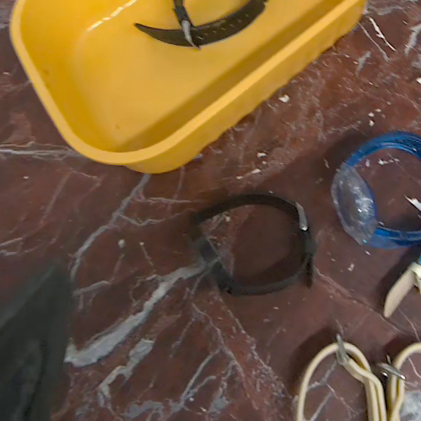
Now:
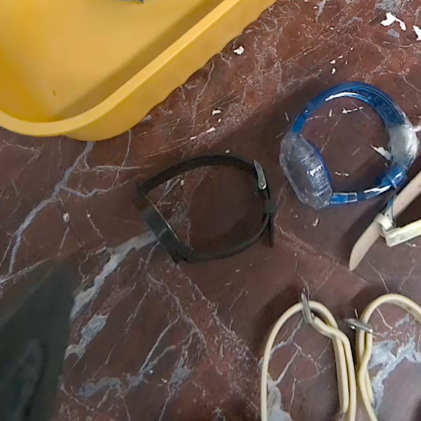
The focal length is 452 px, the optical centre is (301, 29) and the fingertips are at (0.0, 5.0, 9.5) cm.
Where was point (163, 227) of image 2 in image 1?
[213, 257]
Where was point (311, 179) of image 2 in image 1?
[359, 209]
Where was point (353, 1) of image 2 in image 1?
[391, 58]
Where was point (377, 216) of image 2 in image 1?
[411, 264]
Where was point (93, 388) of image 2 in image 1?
[137, 410]
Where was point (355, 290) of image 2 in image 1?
[388, 337]
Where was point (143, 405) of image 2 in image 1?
out of view
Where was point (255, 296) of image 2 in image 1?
[292, 335]
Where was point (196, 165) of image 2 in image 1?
[241, 203]
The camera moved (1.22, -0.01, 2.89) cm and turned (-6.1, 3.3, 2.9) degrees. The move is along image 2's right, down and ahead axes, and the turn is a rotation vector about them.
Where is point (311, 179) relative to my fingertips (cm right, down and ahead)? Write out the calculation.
Same point in image 1: (359, 209)
Lens distortion: small, but non-square pixels can throw off triangulation
Depth ~ 24.1 cm
Right of the camera ~ 0.5 cm
Down from the camera ~ 7.5 cm
Offset = (right, down, depth) - fingertips = (0.5, 7.5, 24.1) - (0.0, 5.0, 9.5) = (0.5, 2.5, 14.6) cm
Between the fingers? no
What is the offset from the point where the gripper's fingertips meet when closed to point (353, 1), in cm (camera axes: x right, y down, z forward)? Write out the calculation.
Same point in image 1: (391, 58)
Lens distortion: small
Corrected for the turn = (391, 58) rotated by (6.1, -3.3, -2.9) degrees = (364, 6)
Disparity in x = 364 - 353 = 11 px
Pixels from centre = 364 - 301 = 63 px
Depth = (focal length * move right - pixels from centre * move ahead) / disparity = (452 * 1.22 - 63 * 2.89) / 11 = (551.44 - 182.07) / 11 = 369.37 / 11 = 33.6 cm
Right of the camera = (x - centre x) * depth / focal length = (353 - 301) * 33.6 / 452 = 3.9 cm
Down from the camera = (y - centre y) * depth / focal length = (1 - 29) * 33.6 / 452 = -2.1 cm
Offset = (right, down, depth) - fingertips = (3.9, -2.1, 33.6) - (0.0, 5.0, 9.5) = (3.9, -7.1, 24.1) cm
Between the fingers? no
